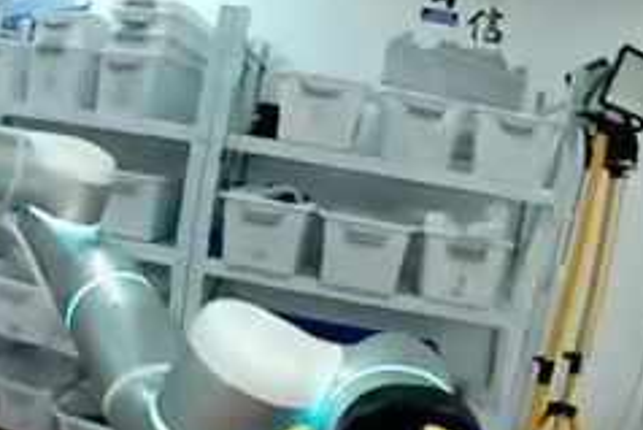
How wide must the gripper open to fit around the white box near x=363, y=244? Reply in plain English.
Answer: Probably around 0.26 m.
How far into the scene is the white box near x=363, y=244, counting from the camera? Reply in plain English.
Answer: 1.74 m or so.
